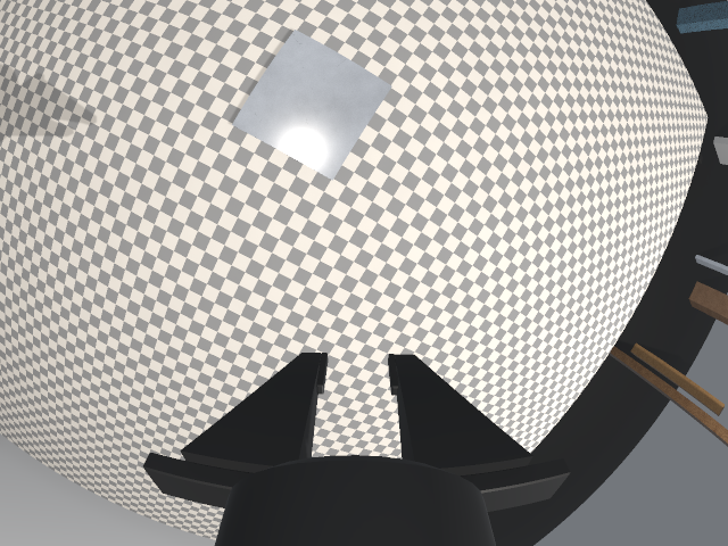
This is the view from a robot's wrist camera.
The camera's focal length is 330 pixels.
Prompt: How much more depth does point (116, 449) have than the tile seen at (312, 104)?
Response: By about 2.9 inches.

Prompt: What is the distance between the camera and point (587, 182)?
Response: Its depth is about 12.9 inches.

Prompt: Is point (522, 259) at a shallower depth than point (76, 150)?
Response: No

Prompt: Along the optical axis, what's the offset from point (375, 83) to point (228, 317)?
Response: It's 1.8 inches farther away.

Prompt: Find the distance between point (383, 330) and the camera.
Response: Its depth is about 13.1 inches.

